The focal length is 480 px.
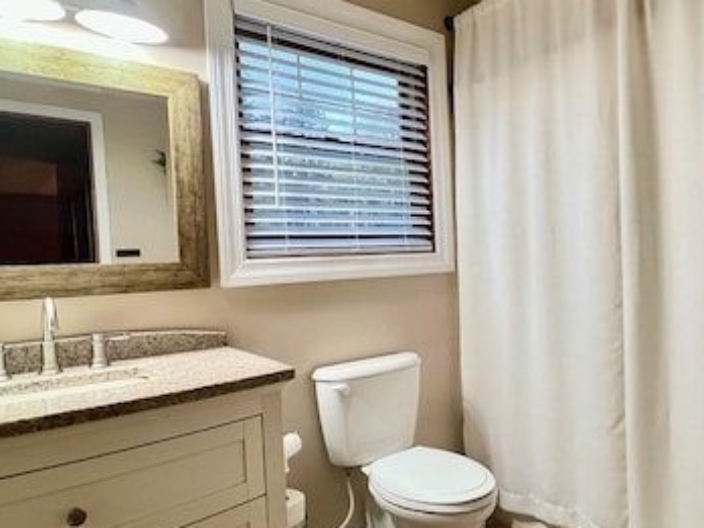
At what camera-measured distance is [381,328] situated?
2002mm

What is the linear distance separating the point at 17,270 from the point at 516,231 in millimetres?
1567

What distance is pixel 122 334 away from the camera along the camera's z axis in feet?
5.16

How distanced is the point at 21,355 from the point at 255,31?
1210 millimetres

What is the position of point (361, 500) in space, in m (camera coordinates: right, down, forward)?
(0.07, 0.94, 1.94)

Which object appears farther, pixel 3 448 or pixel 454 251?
pixel 454 251

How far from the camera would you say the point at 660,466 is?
54.0 inches

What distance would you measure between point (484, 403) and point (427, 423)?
0.88 feet

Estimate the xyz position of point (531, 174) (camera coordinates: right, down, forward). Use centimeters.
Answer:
(72, -35, 179)

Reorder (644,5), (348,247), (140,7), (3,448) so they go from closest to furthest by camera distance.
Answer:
1. (3,448)
2. (644,5)
3. (140,7)
4. (348,247)

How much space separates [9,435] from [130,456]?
21 centimetres

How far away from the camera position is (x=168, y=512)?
116 centimetres

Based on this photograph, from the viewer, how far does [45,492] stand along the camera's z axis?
1.07 meters

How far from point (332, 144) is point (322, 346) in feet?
2.57

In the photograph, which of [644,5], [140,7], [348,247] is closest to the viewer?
[644,5]

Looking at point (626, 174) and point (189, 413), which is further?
point (626, 174)

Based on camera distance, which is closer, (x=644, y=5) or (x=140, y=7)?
(x=644, y=5)

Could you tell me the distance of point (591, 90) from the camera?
1.54m

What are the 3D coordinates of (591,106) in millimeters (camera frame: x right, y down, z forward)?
(850, -553, 1546)

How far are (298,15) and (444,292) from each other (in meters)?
1.23

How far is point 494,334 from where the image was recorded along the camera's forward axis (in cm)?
198

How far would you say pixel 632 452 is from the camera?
1.41 metres

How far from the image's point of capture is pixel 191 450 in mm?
1184
